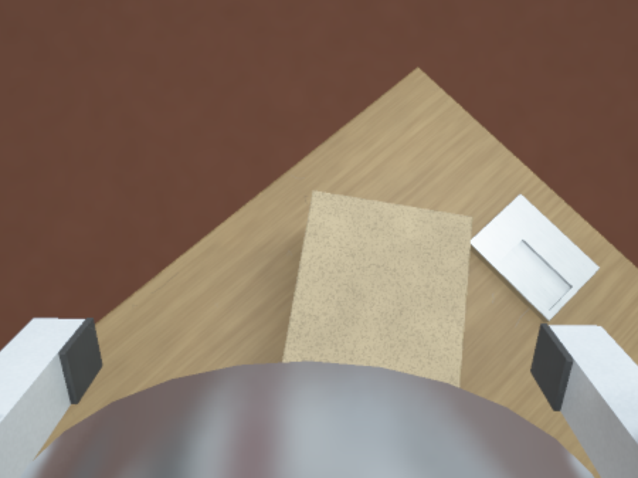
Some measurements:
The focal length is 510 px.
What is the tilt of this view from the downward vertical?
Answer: 19°.
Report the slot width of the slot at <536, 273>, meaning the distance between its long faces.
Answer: 1.1in.
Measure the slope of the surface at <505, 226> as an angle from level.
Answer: 0°.
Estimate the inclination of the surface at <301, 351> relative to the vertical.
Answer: 90°.
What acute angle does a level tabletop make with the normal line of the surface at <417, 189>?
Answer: 90°.
